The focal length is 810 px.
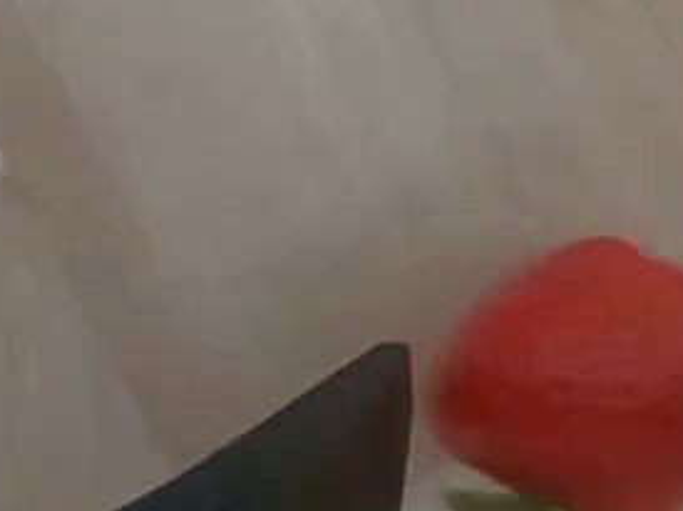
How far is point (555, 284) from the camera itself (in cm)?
11.2

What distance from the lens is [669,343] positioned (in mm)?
105

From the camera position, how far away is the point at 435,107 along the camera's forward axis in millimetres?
132

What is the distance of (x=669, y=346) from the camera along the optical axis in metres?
0.10

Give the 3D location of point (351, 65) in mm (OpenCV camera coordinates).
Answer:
(2, -31, 134)

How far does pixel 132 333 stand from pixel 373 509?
0.238 feet

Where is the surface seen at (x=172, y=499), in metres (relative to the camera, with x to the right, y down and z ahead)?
(-0.013, 0.019, 0.069)

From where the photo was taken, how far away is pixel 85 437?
0.495 feet

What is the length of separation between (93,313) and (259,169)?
0.125ft

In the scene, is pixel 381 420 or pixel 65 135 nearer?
pixel 381 420

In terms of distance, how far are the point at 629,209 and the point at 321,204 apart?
2.01 inches

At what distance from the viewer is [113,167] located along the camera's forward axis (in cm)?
14.5

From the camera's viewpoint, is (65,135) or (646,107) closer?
(646,107)

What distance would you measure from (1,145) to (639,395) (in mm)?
113

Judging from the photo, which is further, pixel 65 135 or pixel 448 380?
pixel 65 135

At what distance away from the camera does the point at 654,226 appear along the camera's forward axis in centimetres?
12.5

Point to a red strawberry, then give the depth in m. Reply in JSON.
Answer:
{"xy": [574, 383], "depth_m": 0.103}

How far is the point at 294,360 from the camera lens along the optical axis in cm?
14.1
